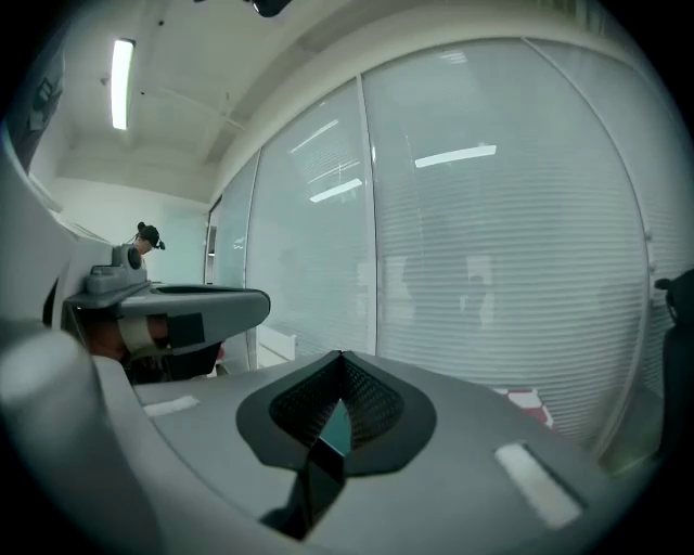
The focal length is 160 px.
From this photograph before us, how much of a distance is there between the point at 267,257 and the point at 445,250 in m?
0.963

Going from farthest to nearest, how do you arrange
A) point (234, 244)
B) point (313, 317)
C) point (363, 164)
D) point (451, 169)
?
point (234, 244) → point (313, 317) → point (363, 164) → point (451, 169)

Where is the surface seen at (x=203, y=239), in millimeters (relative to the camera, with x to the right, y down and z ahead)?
(-2522, -614, 2304)

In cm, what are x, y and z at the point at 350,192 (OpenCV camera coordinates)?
(1.6, -34.1, 64.3)

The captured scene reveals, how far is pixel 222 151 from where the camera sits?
220.3 centimetres

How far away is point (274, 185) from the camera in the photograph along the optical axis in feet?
3.258

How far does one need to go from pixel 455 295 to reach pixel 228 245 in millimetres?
1901

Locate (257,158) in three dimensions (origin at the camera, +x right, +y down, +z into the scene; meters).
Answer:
(-0.842, -1.087, 1.245)

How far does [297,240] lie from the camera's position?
81.6cm

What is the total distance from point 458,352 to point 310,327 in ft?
1.975

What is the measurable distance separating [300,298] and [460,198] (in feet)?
2.506

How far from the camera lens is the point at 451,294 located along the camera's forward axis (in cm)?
43.3

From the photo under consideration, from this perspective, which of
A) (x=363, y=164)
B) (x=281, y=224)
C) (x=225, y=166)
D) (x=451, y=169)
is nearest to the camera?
(x=451, y=169)

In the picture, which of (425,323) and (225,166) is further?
(225,166)

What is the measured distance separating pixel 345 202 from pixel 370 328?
516 mm

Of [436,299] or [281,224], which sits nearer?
[436,299]

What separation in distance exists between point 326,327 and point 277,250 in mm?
546

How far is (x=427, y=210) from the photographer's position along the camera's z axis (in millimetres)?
477

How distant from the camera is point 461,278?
41.9cm

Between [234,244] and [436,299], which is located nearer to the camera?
[436,299]

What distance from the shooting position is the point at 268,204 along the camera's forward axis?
40.13 inches

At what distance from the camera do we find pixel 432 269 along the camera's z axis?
46.9 cm

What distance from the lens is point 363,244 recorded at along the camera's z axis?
0.602m
